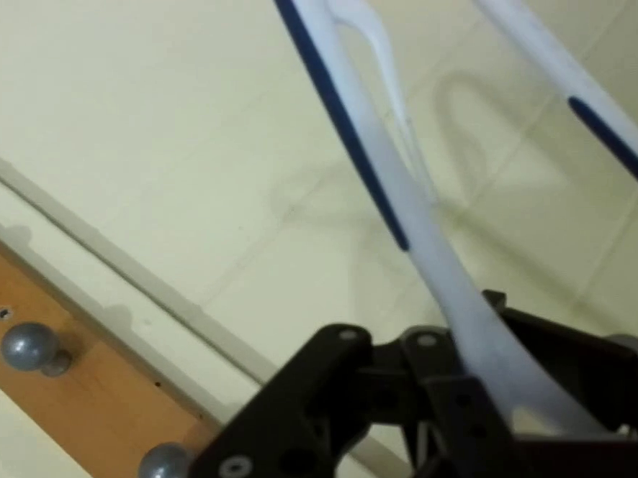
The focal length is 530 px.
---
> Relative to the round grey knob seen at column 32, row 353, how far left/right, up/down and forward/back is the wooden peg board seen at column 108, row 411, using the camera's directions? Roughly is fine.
Right by 2 cm, then down by 3 cm, then forward by 1 cm.
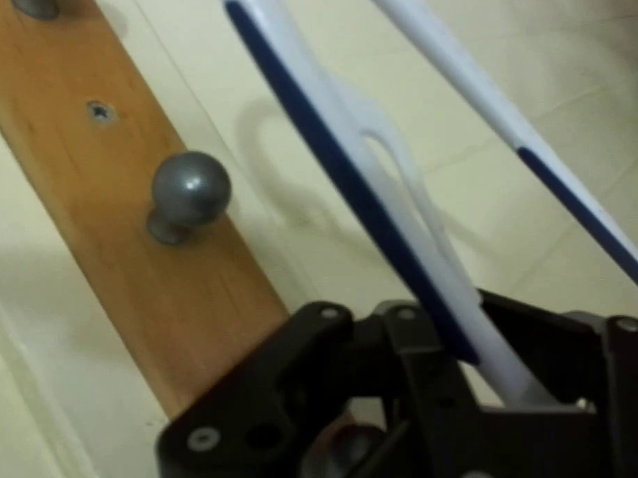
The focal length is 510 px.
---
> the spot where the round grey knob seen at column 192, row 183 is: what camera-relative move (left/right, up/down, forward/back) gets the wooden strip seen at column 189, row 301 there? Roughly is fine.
Right by 1 cm, then up by 3 cm, then back by 2 cm.
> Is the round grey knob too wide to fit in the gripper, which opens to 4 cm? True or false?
False.
